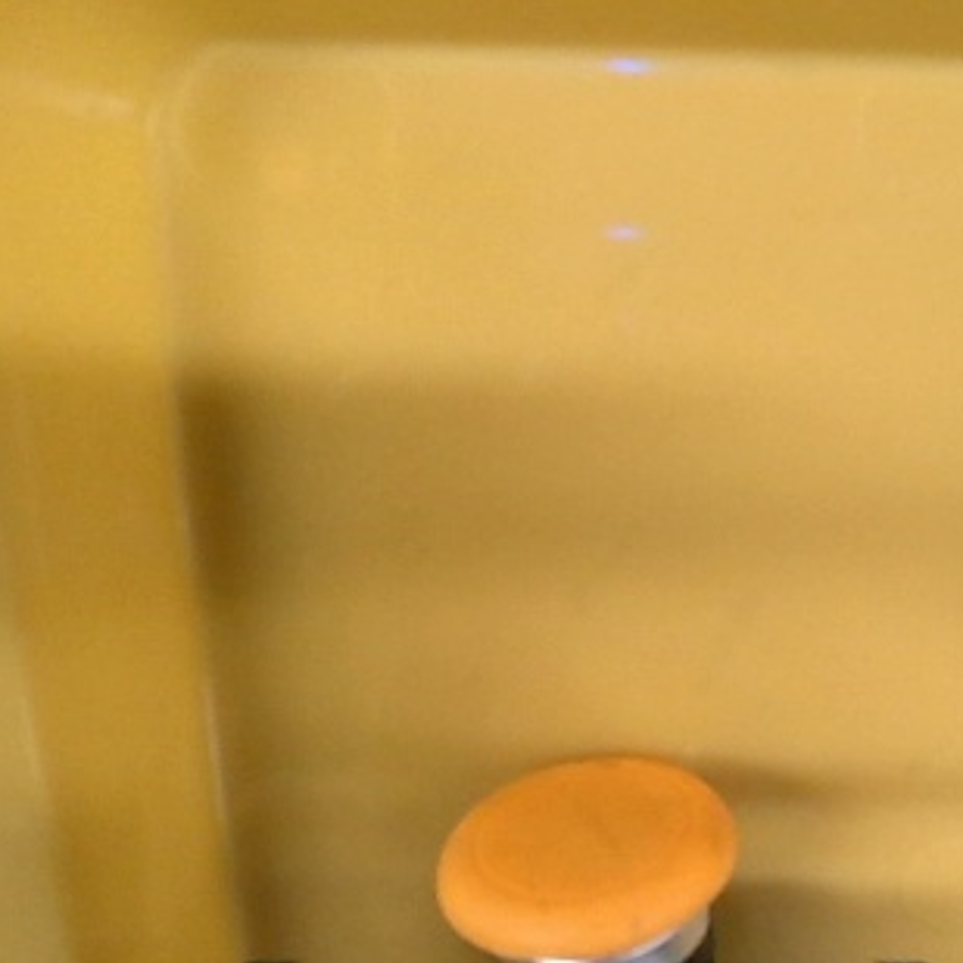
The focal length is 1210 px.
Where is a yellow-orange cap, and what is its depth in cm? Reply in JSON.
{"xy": [593, 858], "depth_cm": 15.4}
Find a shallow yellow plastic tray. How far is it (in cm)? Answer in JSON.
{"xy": [955, 347], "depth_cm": 15.4}
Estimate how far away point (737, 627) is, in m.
0.167
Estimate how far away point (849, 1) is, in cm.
13.0
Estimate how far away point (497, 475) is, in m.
0.160
